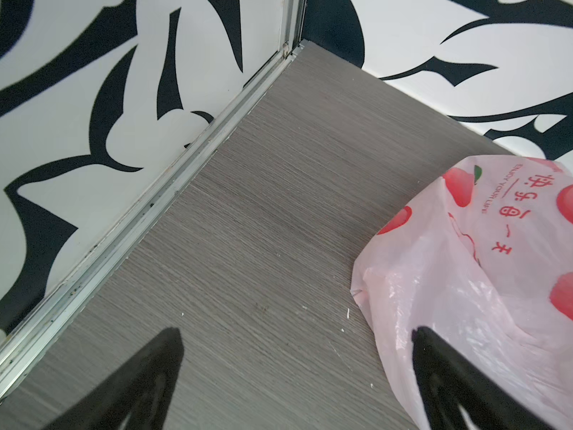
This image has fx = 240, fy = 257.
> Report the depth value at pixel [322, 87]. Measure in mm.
about 418 millimetres
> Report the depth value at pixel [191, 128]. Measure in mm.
about 351 millimetres
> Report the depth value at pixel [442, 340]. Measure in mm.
about 83 millimetres
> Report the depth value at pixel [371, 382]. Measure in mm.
about 256 millimetres
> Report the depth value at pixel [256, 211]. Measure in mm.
about 313 millimetres
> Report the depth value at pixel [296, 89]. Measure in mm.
about 411 millimetres
